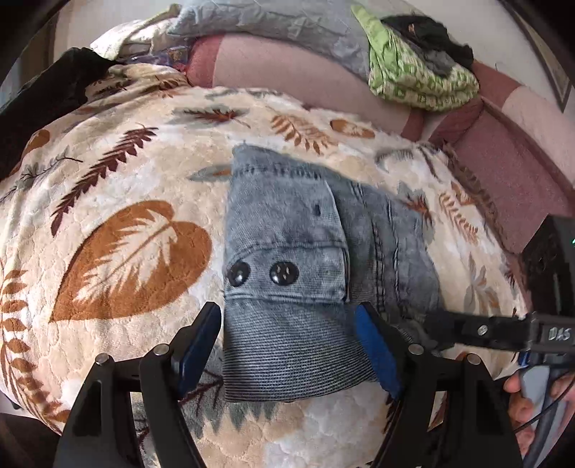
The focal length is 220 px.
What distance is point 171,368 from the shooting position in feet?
0.208

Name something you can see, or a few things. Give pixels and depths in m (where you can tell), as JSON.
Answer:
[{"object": "green patterned cloth", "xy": [421, 72]}, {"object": "grey pillow", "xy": [270, 18]}, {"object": "leaf-patterned blanket", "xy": [125, 180], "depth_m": 0.191}]

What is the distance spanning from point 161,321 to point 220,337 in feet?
0.139

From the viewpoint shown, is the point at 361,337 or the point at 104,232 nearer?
the point at 361,337

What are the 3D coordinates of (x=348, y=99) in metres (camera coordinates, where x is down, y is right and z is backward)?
(-0.435, 0.183, -0.523)

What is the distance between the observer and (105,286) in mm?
123

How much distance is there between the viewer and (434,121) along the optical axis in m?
0.573

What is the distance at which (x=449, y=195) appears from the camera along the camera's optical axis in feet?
1.370

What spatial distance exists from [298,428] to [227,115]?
43.7 cm

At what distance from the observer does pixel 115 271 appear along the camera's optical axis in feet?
0.438

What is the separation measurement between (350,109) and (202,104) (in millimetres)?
431

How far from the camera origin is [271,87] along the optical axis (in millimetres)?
490

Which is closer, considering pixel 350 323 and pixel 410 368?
pixel 410 368

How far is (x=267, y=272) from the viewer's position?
116 millimetres

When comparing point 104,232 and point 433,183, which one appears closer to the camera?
point 104,232

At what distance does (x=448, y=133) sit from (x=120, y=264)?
97.1 centimetres

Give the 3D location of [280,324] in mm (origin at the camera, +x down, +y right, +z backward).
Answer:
(37, -3, -101)

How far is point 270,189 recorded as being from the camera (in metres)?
0.156
